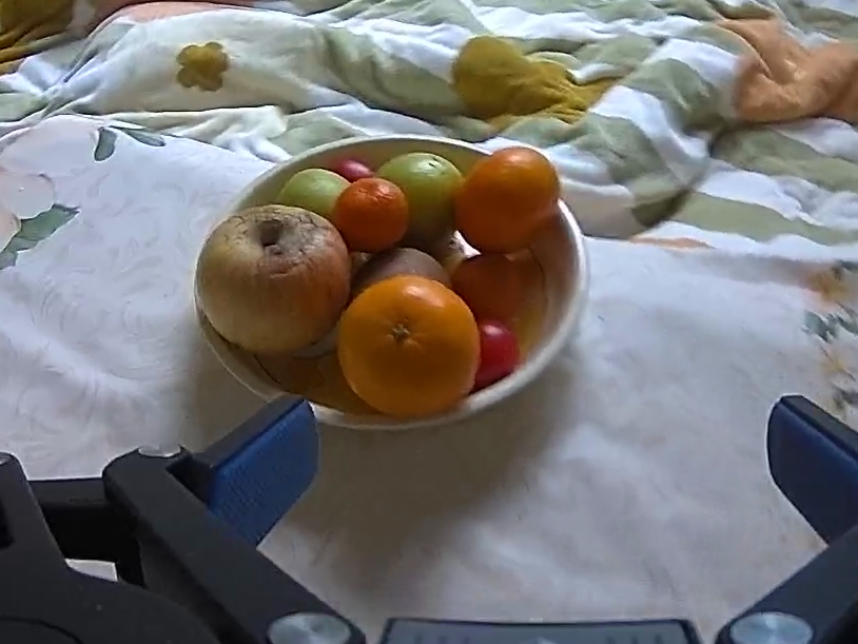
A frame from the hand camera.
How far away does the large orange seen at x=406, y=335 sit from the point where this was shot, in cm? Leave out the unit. 29.8
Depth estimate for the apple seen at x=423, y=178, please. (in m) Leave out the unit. 0.399
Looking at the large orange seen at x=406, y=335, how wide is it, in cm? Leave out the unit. 5.8
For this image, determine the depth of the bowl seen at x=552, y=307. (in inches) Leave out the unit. 15.4
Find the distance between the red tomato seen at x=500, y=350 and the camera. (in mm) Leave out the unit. 352
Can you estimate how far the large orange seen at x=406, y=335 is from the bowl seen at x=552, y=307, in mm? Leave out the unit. 110
